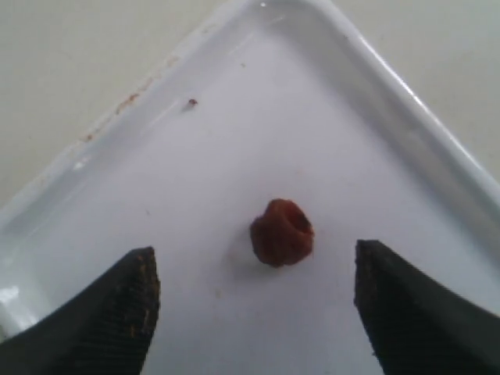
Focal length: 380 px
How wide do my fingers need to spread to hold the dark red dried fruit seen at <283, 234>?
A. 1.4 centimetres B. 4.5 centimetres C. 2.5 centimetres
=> C. 2.5 centimetres
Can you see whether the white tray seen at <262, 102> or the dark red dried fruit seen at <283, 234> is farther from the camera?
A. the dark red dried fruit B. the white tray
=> B. the white tray
